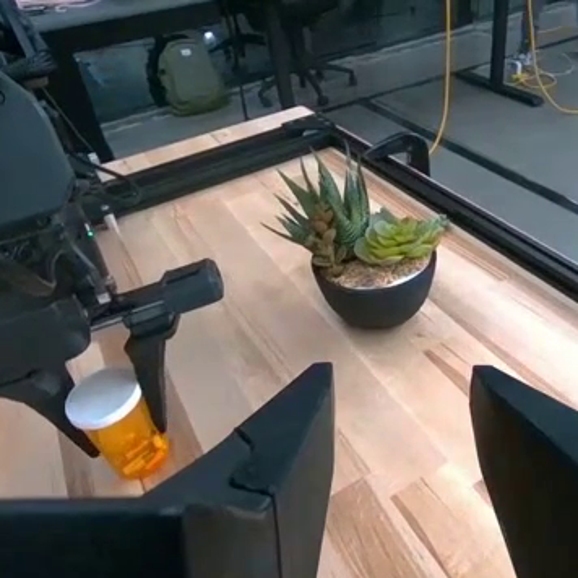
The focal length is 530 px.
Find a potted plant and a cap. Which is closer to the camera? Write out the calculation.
Potted plant: pixel (374, 257), depth ≈ 40.7 cm
Cap: pixel (103, 398), depth ≈ 32.6 cm
Depths: 32.6 < 40.7
Closer to the camera: cap
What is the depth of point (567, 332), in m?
0.422
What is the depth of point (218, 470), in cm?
6.4
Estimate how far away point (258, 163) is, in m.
0.709
